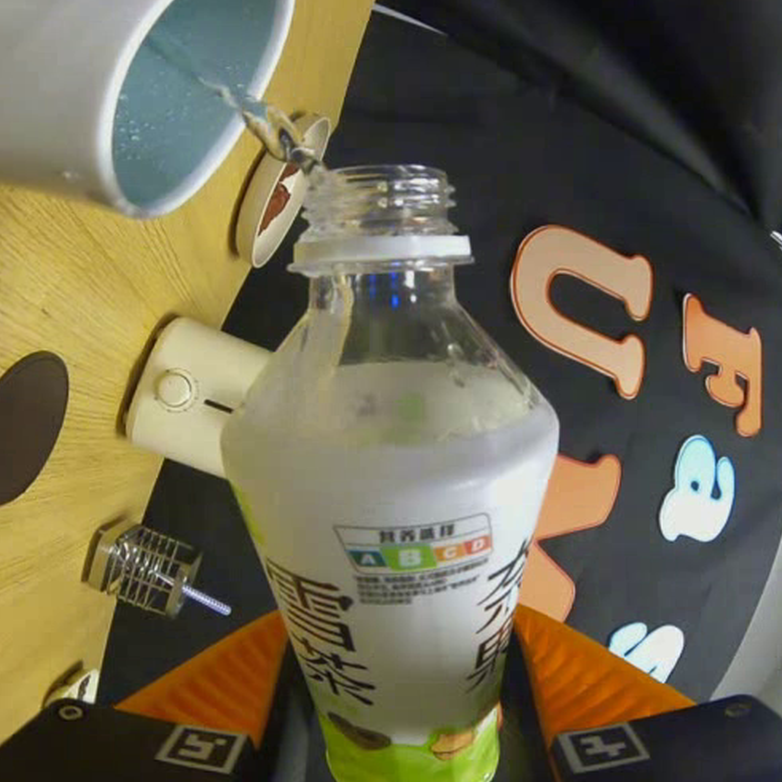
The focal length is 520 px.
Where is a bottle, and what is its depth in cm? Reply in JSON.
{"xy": [391, 430], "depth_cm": 7.3}
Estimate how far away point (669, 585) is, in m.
0.823
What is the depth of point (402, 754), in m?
0.099
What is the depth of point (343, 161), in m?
0.740
